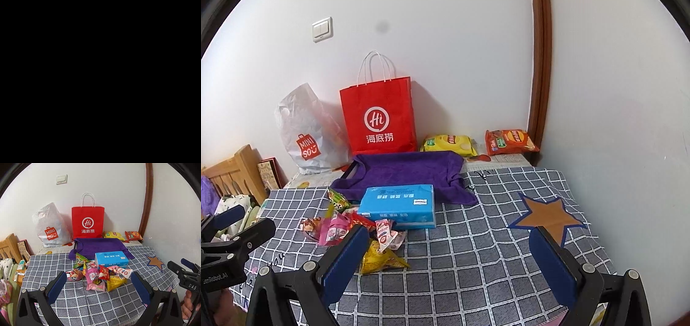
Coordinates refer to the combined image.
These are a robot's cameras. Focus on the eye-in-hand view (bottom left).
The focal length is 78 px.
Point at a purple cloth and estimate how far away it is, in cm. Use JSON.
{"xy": [99, 245], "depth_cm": 55.6}
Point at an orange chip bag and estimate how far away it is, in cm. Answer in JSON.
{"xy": [133, 235], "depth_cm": 69.8}
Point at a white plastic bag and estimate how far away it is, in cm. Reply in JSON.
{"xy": [50, 228], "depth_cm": 42.9}
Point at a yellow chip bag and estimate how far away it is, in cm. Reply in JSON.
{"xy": [113, 235], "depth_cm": 64.7}
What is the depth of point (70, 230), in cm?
56.8
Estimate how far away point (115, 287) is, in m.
0.267
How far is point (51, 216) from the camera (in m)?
0.379
